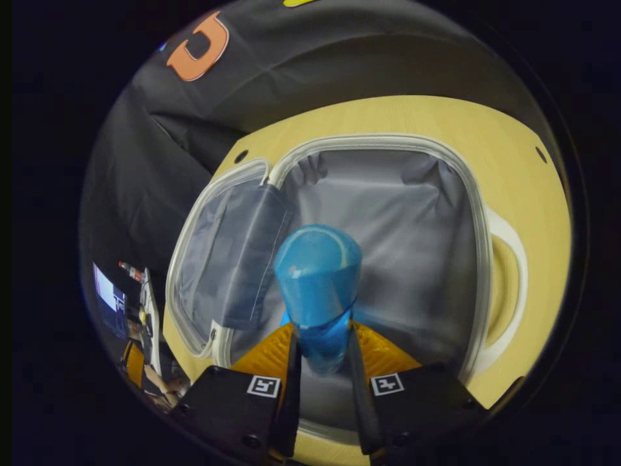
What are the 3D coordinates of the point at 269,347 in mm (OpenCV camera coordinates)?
(-24, 73, 102)

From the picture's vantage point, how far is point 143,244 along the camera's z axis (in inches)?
31.46

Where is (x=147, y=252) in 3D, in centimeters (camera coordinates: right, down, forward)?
(-80.8, 8.0, 81.5)

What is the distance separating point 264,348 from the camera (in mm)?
101

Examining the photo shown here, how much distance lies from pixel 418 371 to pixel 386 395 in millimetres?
22

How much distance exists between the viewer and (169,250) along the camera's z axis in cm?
89.9

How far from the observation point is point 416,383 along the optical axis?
2.27 inches

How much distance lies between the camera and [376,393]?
57mm

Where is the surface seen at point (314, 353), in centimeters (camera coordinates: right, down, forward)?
(0.2, 8.5, 11.3)

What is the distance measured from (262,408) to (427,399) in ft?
0.209

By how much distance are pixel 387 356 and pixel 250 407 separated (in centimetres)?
7.4

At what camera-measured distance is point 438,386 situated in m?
0.051

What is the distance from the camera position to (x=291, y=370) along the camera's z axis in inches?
3.22

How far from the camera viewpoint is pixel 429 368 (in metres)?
0.066

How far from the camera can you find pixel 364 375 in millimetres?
74

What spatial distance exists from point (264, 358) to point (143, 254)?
3.512 feet
